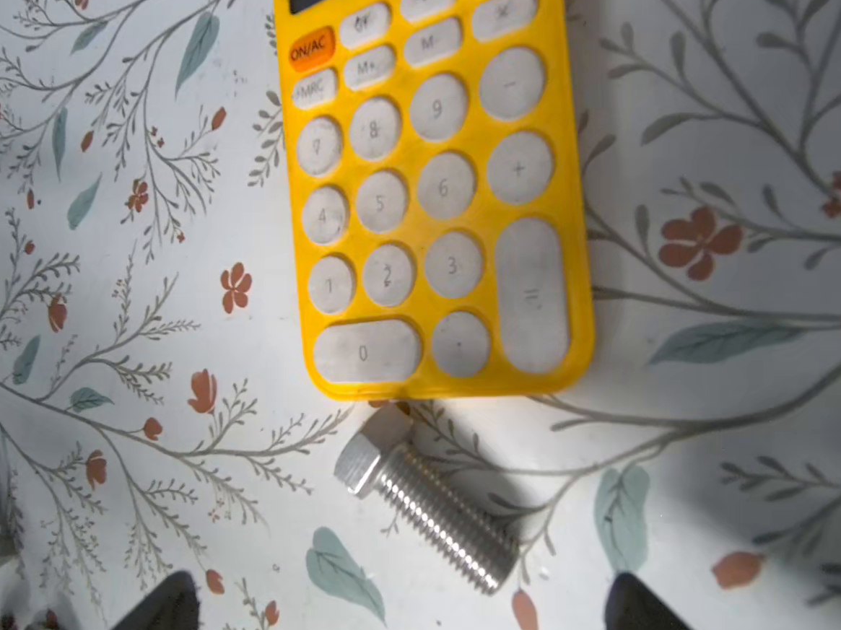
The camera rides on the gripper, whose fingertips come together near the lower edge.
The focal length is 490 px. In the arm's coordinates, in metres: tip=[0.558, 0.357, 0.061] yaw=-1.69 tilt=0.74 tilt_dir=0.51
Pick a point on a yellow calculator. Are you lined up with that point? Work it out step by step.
Yellow calculator: at (432, 147)
Going straight down, the gripper lands at: (463, 543)
Gap right in the image ~ -0.004 m
Gap up in the image ~ 0.097 m
Image right, in the arm's axes = (cos(yaw), sin(yaw)) = (cos(-1.69), sin(-1.69)) = (-0.119, -0.993)
Image up, in the arm's axes = (-sin(yaw), cos(yaw)) = (0.993, -0.119)
Move = gap right * image right + gap up * image up = -0.004 * (-0.119, -0.993) + 0.097 * (0.993, -0.119) = (0.097, -0.008) m
Target = tip + move = (0.558, 0.357) + (0.097, -0.008) = (0.655, 0.349) m
Distance to move = sqrt(0.097**2 + (-0.008)**2) = 0.097 m
Lined up (within 0.02 m)? 0.097 >= 0.02, so no
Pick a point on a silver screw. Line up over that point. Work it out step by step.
Silver screw: at (428, 506)
Going straight down, the gripper lands at: (463, 543)
Gap right in the image ~ -0.008 m
Gap up in the image ~ 0.008 m
Image right, in the arm's axes = (cos(yaw), sin(yaw)) = (cos(-1.69), sin(-1.69)) = (-0.119, -0.993)
Image up, in the arm's axes = (-sin(yaw), cos(yaw)) = (0.993, -0.119)
Move = gap right * image right + gap up * image up = -0.008 * (-0.119, -0.993) + 0.008 * (0.993, -0.119) = (0.009, 0.007) m
Target = tip + move = (0.558, 0.357) + (0.009, 0.007) = (0.567, 0.364) m
Distance to move = sqrt(0.009**2 + 0.007**2) = 0.011 m
Lined up before the move (within 0.02 m)? 0.011 < 0.02, so yes
